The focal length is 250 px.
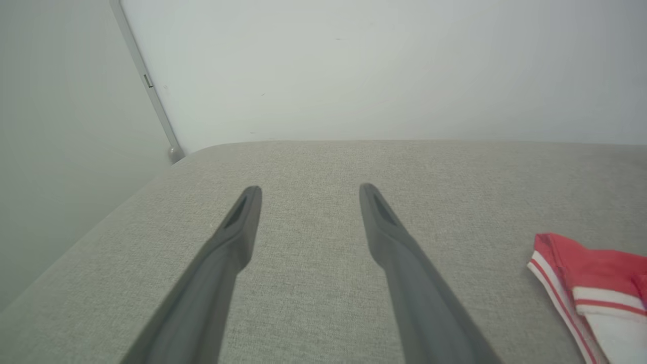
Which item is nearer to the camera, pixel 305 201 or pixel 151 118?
pixel 305 201

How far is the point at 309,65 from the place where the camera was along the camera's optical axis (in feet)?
2.016

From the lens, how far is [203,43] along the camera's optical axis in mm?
643

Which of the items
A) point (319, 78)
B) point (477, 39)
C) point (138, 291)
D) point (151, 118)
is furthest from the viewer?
point (151, 118)

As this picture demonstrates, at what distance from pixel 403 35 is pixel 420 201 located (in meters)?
0.420

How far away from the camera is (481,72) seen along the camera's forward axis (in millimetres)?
537

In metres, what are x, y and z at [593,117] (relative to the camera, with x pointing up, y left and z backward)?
(0.127, -0.617, -0.532)

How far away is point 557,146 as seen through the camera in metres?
0.377

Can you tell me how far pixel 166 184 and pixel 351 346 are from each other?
1.214 ft

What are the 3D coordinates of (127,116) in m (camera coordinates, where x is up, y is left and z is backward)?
(0.158, 0.540, -0.667)

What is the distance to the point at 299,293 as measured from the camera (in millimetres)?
208

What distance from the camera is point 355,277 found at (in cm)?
21.6

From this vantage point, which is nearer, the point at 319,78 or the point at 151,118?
the point at 319,78

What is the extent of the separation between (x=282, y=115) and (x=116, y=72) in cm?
44.9

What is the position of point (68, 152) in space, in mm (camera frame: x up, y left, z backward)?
(46, 574, -534)

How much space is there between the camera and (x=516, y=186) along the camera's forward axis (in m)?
0.293

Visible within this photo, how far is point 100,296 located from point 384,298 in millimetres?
265

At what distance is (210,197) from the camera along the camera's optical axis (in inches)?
13.44

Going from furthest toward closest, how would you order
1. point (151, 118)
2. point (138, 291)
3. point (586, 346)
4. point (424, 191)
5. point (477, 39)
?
1. point (151, 118)
2. point (477, 39)
3. point (424, 191)
4. point (138, 291)
5. point (586, 346)

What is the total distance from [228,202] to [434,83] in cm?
51.9

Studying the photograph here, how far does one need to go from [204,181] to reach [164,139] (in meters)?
0.535

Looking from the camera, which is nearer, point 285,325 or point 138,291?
point 285,325

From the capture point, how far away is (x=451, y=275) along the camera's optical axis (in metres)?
0.207
